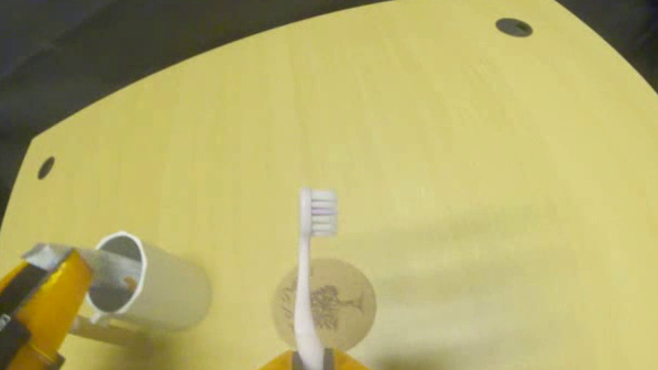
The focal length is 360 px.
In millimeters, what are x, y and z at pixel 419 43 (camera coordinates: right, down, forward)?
(117, -209, 425)

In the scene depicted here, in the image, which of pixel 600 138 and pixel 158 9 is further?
pixel 158 9

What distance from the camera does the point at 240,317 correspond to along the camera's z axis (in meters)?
0.289

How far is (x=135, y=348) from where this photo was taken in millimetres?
290

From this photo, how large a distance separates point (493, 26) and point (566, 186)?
0.273 metres

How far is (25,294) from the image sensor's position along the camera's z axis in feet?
0.547

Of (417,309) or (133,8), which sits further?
(133,8)

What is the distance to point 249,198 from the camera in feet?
1.169

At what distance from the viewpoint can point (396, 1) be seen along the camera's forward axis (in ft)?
1.577

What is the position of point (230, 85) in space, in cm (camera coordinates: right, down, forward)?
(-13.1, -16.0, 47.3)

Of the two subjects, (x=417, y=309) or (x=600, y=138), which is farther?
(x=600, y=138)

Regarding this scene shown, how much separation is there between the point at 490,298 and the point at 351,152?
7.87 inches

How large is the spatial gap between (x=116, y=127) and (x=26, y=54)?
12.57 inches

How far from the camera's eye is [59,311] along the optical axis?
17.3 centimetres

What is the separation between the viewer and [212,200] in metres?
0.367

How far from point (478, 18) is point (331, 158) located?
1.060 feet

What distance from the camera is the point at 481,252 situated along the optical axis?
0.275 metres
